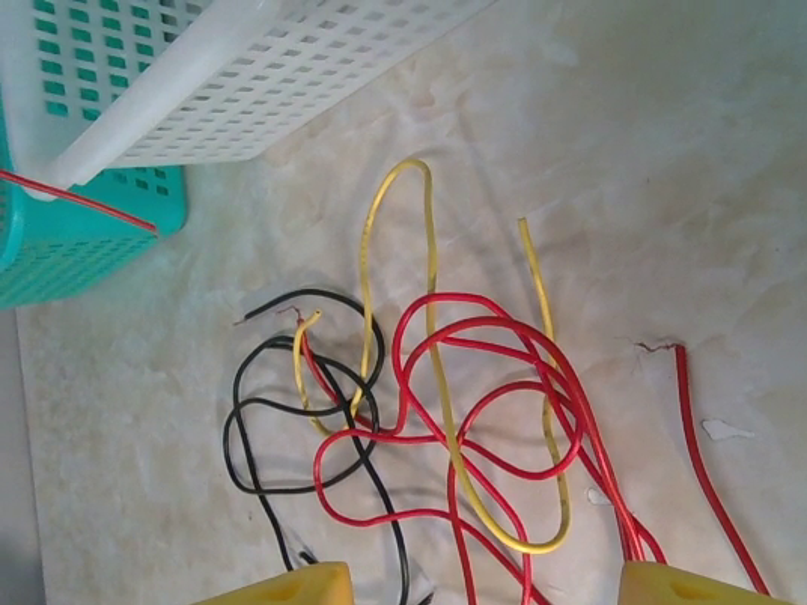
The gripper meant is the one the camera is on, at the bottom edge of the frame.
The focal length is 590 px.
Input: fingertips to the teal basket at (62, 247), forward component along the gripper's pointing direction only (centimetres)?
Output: 25.7
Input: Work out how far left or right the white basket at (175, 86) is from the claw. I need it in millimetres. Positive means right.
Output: -98
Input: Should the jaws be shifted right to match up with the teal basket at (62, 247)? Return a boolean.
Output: false
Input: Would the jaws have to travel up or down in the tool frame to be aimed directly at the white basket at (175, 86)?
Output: up
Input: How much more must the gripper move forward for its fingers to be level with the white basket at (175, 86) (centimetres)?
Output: 14.0
